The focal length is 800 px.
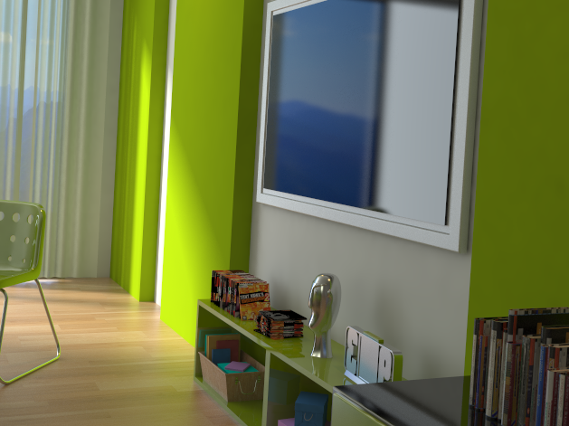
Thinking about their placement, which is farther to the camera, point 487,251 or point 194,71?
point 194,71

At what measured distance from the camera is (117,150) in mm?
6056

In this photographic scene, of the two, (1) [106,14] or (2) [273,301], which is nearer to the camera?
(2) [273,301]

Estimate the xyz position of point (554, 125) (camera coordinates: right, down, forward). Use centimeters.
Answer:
(65, -21, 195)

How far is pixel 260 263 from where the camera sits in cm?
381

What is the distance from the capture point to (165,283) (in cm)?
485

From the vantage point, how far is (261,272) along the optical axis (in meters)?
3.79

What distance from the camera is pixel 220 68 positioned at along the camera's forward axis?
13.3ft

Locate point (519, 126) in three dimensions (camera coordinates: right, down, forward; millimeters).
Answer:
(599, -223, 2065)

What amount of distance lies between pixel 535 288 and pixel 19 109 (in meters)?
4.49

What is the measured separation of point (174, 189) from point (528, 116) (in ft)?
9.74

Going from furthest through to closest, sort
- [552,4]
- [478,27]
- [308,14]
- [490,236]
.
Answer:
1. [308,14]
2. [478,27]
3. [490,236]
4. [552,4]

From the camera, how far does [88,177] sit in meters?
5.89

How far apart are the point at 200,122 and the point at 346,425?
8.97ft

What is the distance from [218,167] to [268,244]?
0.56m

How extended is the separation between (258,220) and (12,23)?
2862 millimetres

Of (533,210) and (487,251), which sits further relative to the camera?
(487,251)

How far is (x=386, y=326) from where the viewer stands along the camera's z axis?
9.23ft

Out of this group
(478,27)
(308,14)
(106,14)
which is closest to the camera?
(478,27)

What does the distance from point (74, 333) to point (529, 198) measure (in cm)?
309

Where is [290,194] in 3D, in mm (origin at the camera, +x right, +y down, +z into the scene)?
(26, -79, 3458)

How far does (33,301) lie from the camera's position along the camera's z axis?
5173 millimetres

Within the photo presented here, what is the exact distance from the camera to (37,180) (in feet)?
18.9
